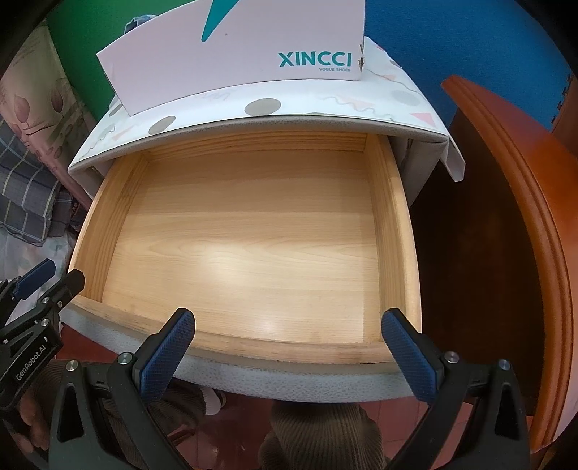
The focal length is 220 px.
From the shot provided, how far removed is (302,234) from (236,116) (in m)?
0.144

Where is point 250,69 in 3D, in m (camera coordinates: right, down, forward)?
(-0.036, -0.164, 0.161)

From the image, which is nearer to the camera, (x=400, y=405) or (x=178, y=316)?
(x=178, y=316)

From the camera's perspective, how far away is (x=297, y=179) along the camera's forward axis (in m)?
0.280

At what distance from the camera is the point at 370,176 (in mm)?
264

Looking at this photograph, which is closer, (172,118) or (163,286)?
(172,118)

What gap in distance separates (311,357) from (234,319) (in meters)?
0.107

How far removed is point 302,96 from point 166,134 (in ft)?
0.397

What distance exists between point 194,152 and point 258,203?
0.150 m

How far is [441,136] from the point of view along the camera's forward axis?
13.7 centimetres

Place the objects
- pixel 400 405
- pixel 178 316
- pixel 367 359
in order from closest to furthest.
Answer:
pixel 178 316 < pixel 367 359 < pixel 400 405

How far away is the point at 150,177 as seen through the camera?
31.2cm

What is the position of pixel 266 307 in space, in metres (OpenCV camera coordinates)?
(-0.022, 0.065, 0.220)

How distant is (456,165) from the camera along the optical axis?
0.542ft

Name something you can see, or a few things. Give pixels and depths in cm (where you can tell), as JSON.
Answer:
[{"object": "orange-brown wooden board", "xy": [524, 202]}, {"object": "pulled-out wooden drawer", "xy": [392, 224], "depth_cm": 18.8}]

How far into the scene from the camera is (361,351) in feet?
0.447

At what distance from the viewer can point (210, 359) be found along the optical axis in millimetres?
109

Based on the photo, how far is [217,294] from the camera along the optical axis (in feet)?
0.751
